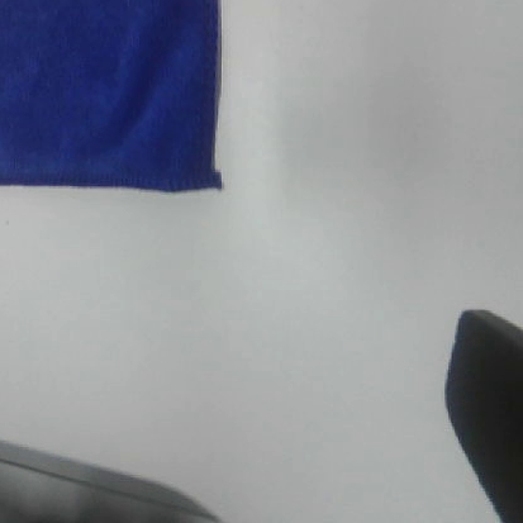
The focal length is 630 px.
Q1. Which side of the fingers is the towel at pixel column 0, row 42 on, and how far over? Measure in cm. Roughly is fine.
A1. 7 cm to the left

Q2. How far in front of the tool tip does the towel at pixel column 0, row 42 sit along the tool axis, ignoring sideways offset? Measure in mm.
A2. 132 mm

